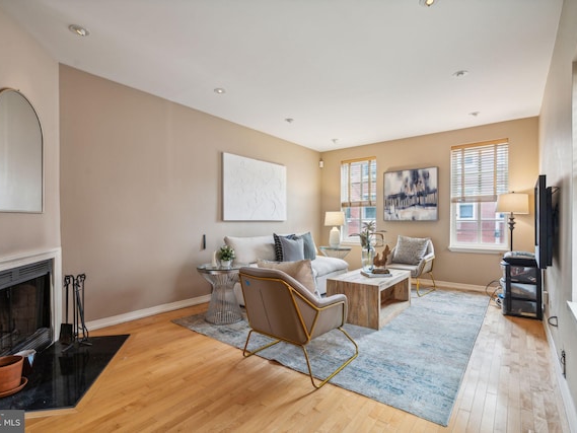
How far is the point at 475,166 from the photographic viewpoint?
5.12 m

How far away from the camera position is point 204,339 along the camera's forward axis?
2944 mm

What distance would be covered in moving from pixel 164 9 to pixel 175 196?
87.8 inches

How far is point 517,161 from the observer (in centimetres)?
473

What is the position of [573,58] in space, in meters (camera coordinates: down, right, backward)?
(-0.97, 1.74, -1.87)

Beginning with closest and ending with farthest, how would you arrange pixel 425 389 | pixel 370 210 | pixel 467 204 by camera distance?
pixel 425 389
pixel 467 204
pixel 370 210

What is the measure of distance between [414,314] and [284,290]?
2315 mm

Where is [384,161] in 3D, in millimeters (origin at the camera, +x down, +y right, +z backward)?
(-1088, 1906, -5954)

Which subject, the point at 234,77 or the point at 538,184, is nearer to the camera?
the point at 538,184

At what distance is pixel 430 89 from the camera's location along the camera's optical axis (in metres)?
3.61

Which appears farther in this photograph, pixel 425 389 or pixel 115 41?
pixel 115 41

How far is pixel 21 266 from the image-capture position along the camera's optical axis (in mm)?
2252

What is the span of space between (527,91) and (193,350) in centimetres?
477

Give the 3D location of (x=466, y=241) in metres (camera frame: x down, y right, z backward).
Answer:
(0.44, 3.07, -5.21)

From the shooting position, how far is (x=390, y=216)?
5811mm

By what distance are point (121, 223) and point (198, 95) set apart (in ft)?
6.00

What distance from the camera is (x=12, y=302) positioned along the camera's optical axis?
7.41 feet

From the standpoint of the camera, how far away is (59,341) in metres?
2.69

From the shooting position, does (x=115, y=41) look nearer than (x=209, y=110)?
Yes

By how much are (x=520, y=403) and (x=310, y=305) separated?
57.3 inches

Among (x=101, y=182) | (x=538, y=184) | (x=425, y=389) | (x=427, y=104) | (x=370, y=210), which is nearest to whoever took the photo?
(x=425, y=389)

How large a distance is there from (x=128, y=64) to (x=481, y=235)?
5.63 meters

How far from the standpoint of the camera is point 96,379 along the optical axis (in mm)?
2122
